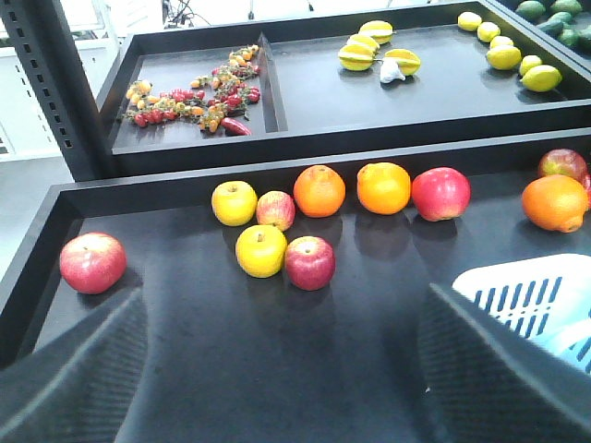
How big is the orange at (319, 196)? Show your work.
Physical span ~ 8.9 cm
Endpoints: (319, 165), (319, 217)
Span in the image = 217 - 165 = 52 px
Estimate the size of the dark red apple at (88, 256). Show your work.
Physical span ~ 9.0 cm
Endpoints: (71, 239), (114, 283)
Span in the image = sqrt((114 - 71)**2 + (283 - 239)**2) = 62 px
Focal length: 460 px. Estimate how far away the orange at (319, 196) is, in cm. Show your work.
Depth = focal length * physical span / span in the image = 460 * 8.9 / 52 = 78.7 cm
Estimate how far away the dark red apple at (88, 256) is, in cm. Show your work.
Depth = focal length * physical span / span in the image = 460 * 9.0 / 62 = 66.8 cm
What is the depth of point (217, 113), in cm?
107.6
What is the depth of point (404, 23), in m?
1.449
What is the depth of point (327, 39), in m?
1.451
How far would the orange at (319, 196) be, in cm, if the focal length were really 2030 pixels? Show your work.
Depth = focal length * physical span / span in the image = 2030 * 8.9 / 52 = 347.4 cm
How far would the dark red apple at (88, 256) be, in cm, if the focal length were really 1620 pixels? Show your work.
Depth = focal length * physical span / span in the image = 1620 * 9.0 / 62 = 235.2 cm
